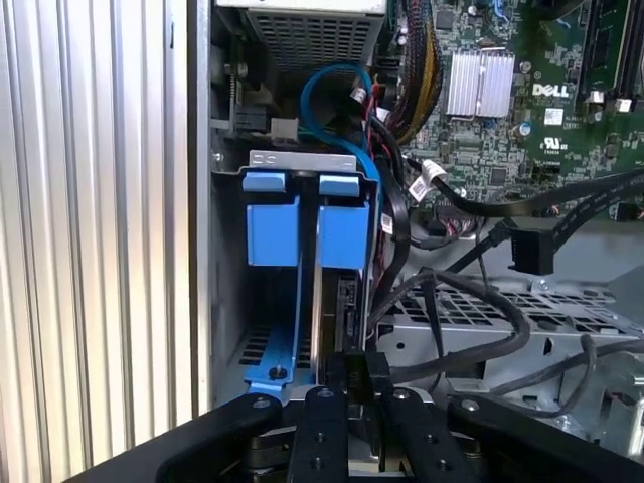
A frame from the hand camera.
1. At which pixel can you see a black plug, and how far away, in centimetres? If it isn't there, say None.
(x=530, y=248), 12.3 centimeters
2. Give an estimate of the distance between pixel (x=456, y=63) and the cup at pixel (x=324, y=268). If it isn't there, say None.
None
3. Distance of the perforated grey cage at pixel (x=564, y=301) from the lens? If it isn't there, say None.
29.8 centimeters
